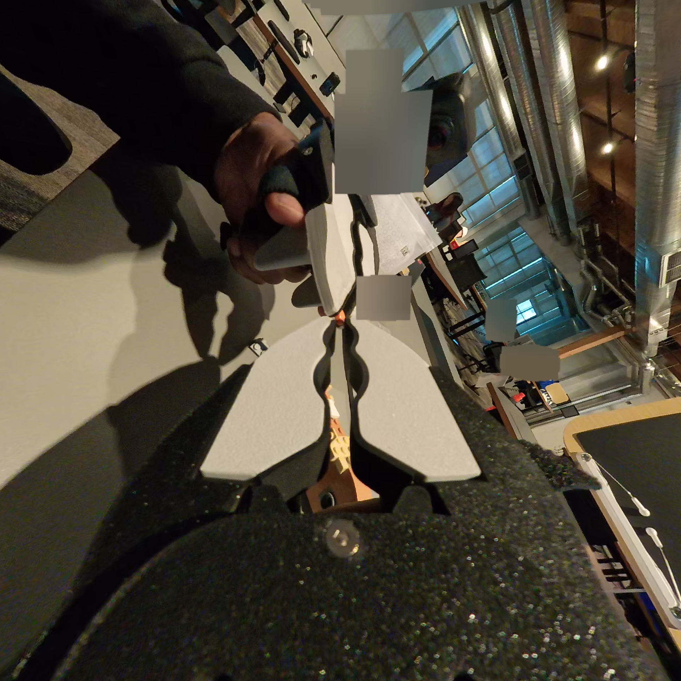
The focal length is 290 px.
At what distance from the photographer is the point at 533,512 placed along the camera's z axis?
0.188 ft

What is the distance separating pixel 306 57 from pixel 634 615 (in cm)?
466.6

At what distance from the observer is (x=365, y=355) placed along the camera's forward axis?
100mm

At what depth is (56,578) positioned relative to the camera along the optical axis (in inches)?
4.17

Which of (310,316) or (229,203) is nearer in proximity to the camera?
(229,203)

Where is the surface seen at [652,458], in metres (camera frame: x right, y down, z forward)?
(0.496, 0.188, 0.457)

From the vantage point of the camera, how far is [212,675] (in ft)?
0.12

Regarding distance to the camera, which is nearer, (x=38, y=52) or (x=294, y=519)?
(x=294, y=519)

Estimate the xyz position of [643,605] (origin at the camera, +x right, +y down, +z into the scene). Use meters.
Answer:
(2.353, 2.053, 2.229)

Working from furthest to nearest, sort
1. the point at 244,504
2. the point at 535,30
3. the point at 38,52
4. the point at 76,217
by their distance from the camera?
the point at 535,30 > the point at 38,52 > the point at 76,217 > the point at 244,504

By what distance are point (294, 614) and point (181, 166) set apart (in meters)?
0.30

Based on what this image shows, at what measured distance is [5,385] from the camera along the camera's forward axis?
11.9 centimetres

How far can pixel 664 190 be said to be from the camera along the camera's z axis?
273.1cm

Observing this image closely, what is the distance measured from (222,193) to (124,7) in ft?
0.40

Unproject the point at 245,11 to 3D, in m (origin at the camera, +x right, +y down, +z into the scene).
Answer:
(-0.590, -2.046, 1.782)

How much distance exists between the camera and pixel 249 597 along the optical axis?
0.04m

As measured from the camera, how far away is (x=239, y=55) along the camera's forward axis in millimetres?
1668

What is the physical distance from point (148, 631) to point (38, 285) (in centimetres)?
17.5

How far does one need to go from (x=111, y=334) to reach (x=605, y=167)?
20.231ft

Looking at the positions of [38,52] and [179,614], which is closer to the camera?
[179,614]

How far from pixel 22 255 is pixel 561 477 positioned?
10.17 inches

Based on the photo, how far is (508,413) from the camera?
169.6cm

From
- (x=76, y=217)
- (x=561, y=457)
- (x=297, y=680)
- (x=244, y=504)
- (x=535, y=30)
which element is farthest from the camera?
(x=535, y=30)
